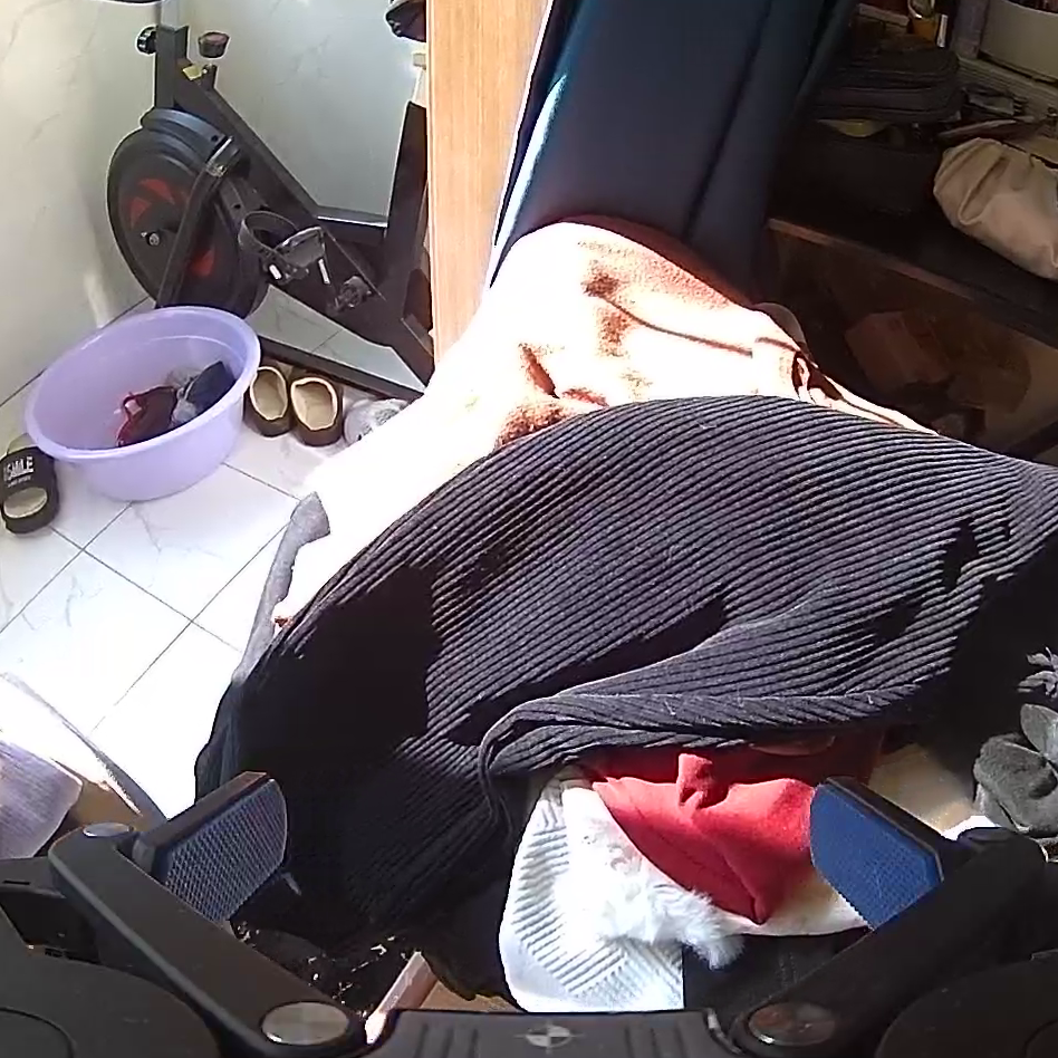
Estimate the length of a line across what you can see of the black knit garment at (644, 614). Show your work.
Real size ≈ 21.3 cm
Endpoints: (578, 416), (688, 746)
Apparent size = √((688 − 578)² + (746 − 416)²) = 348 px
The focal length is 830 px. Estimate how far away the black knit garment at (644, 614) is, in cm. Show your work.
Distance from the camera = focal length × real size ÷ apparent size = 830 × 21.3 ÷ 348 = 50.8 cm
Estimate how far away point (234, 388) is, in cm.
134.7
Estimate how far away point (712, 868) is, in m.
0.45
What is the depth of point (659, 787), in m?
0.48
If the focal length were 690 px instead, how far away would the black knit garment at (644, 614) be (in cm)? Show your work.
Distance from the camera = focal length × real size ÷ apparent size = 690 × 21.3 ÷ 348 = 42.2 cm
